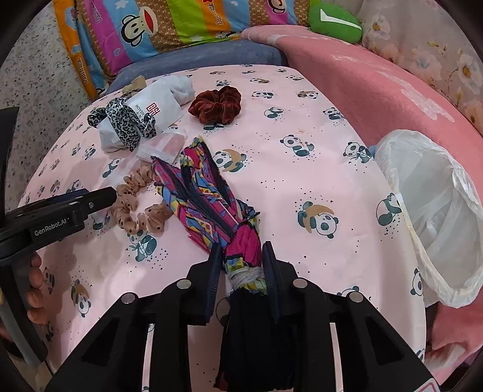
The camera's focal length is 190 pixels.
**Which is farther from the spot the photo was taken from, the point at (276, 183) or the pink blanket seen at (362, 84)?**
The pink blanket seen at (362, 84).

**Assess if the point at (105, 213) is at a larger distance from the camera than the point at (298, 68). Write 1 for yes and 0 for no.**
0

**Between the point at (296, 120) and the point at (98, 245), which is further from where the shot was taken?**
The point at (296, 120).

